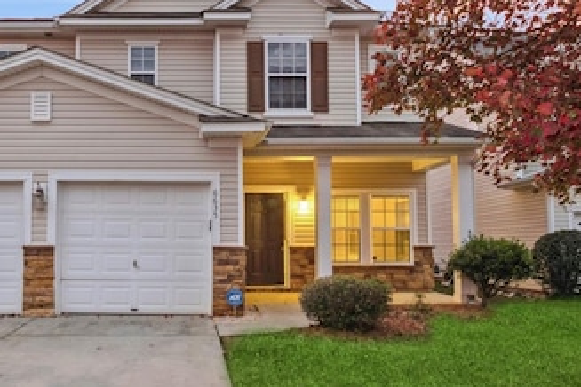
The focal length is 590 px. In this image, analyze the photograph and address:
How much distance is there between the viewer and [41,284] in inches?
375

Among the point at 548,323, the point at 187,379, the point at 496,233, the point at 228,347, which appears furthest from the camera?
the point at 496,233

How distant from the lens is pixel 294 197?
14.2 meters

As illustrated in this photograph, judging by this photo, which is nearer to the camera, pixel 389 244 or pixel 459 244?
pixel 459 244

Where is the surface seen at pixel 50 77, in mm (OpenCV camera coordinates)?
(-4214, -2060, 9767)

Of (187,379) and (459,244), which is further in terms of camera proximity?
(459,244)

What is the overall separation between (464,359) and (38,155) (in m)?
7.30

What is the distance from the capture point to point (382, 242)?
14657 millimetres

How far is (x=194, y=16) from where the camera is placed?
13376mm

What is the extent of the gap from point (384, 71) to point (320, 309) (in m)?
3.51

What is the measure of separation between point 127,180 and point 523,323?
266 inches

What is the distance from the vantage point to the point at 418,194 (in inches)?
583

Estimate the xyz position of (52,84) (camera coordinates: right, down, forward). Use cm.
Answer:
(-419, -194, 980)

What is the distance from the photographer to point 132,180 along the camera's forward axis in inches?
392

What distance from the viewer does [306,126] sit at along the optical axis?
13.0 m

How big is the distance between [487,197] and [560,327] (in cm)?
911

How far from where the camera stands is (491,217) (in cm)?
1828

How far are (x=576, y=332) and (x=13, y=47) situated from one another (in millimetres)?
13208

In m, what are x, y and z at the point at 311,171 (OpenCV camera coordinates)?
(0.44, -0.53, 14.21)

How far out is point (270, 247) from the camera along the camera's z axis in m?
14.3

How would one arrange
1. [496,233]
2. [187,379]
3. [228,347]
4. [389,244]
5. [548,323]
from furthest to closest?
[496,233], [389,244], [548,323], [228,347], [187,379]

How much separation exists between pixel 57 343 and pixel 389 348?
14.3 ft

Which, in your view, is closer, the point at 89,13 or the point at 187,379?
the point at 187,379
